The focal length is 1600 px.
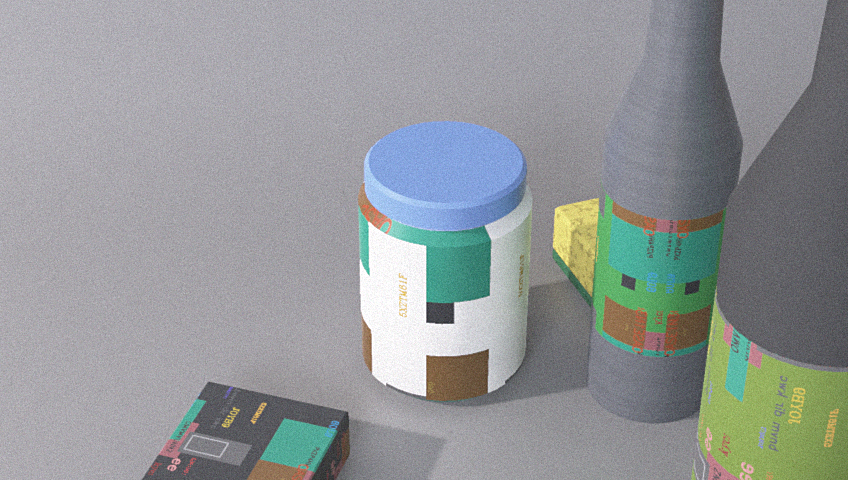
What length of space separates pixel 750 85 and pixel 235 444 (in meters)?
0.468

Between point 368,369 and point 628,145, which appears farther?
point 368,369

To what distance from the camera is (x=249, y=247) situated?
2.851ft

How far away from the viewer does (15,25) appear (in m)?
1.084

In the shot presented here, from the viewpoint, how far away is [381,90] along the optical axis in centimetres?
101.1

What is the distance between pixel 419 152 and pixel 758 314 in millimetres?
224

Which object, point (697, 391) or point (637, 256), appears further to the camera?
point (697, 391)

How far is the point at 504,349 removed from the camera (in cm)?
75.2

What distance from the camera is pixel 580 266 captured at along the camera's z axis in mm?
825

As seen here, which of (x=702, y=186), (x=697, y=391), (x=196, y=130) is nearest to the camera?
(x=702, y=186)

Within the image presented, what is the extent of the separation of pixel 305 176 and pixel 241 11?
21.8cm

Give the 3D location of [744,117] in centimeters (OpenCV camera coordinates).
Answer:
(19.7, -7.5, 98.3)

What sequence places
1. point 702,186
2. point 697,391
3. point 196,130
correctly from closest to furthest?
point 702,186 < point 697,391 < point 196,130

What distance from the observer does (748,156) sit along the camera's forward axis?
37.25 inches

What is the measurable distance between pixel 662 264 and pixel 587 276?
12.1 centimetres

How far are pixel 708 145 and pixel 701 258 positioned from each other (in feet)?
0.183

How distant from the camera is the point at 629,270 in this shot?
0.708 meters

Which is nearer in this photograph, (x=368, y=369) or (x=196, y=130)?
(x=368, y=369)

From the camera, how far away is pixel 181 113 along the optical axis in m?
0.987

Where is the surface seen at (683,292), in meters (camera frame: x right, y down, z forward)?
(0.115, 0.023, 0.708)

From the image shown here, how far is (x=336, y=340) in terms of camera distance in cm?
80.2

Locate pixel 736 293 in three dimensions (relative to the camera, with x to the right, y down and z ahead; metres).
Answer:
(0.109, 0.019, 0.560)

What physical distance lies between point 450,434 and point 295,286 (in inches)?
5.53
